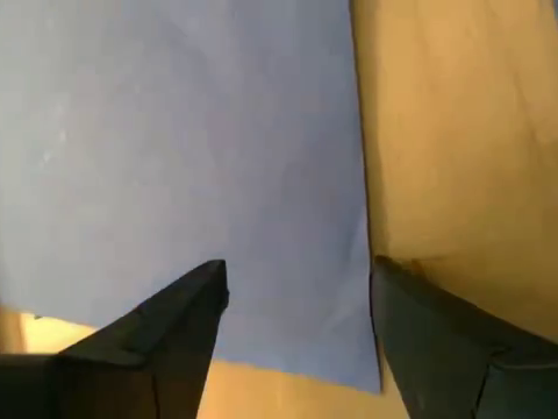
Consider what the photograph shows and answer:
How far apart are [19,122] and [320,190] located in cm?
22.9

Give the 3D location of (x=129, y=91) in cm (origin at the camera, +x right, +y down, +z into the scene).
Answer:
(-7.1, -5.6, 17.6)

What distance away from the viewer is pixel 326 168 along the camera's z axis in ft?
0.395

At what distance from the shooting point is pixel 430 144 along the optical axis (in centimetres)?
10.3

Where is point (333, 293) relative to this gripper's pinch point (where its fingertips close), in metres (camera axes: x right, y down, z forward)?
(0.011, 0.007, 0.013)

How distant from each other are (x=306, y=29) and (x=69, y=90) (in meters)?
0.153

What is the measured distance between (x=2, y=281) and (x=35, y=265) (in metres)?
0.061

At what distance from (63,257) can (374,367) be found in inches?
7.55

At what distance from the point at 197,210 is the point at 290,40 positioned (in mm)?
74

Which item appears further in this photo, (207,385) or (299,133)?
(299,133)

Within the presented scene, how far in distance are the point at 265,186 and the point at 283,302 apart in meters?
0.041

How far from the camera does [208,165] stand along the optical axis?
0.149 meters

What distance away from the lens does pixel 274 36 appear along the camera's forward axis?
12.8 cm

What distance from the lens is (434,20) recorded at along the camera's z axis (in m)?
0.101

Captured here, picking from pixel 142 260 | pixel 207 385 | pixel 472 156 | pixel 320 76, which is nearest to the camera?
pixel 207 385

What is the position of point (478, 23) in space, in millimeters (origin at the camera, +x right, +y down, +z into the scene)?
(50, -46, 95)

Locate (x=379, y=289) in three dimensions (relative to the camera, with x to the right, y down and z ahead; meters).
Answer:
(0.026, 0.021, 0.098)

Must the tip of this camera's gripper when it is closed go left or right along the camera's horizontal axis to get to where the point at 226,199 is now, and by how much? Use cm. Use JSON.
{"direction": "left", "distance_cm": 2.7}

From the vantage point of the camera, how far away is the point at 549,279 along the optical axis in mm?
91

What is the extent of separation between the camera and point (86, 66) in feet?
0.640

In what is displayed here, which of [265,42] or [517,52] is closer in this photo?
[517,52]

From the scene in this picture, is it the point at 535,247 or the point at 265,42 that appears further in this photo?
the point at 265,42

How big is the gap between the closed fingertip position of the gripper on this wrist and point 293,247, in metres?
0.021

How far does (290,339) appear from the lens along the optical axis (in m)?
0.134

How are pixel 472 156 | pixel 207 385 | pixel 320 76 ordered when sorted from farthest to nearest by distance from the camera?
pixel 320 76 > pixel 472 156 > pixel 207 385

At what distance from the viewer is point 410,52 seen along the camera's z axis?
10.4cm

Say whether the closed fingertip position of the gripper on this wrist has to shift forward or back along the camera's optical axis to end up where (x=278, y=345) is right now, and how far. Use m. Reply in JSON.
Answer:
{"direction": "forward", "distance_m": 0.027}
